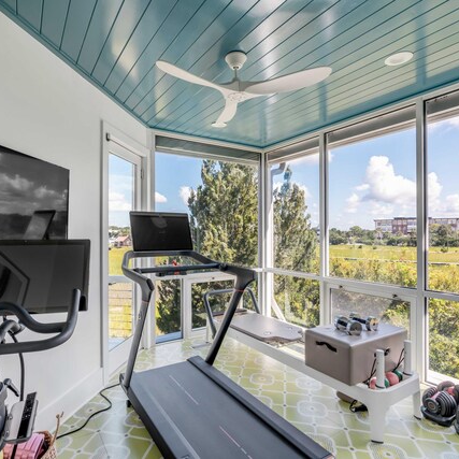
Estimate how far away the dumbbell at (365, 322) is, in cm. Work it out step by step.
Opposite edges: (349, 317), (379, 323)
Real span: about 24.2 cm
Span in the image = sqrt((379 - 349)^2 + (323 - 317)^2) = 31 px
Focal length: about 310 px
Depth = focal length * real span / span in the image = 310 * 24.2 / 31 = 242.0 cm
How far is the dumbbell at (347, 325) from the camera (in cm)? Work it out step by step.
Opposite edges: (335, 320), (362, 331)
Real span: about 22.8 cm
Span in the image = sqrt((362 - 335)^2 + (331 - 320)^2) = 29 px
Depth = focal length * real span / span in the image = 310 * 22.8 / 29 = 243.7 cm
